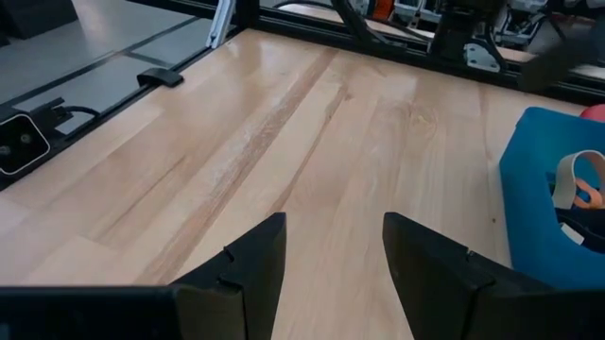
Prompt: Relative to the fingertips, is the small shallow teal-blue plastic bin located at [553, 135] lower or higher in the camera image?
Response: higher

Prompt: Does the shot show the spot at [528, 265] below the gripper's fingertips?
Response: yes

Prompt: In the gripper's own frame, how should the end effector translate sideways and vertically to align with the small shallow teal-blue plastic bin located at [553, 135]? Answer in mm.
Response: 255 millimeters right, 22 millimeters down

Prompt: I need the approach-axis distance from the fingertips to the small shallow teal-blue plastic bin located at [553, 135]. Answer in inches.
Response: roughly 8.7 inches

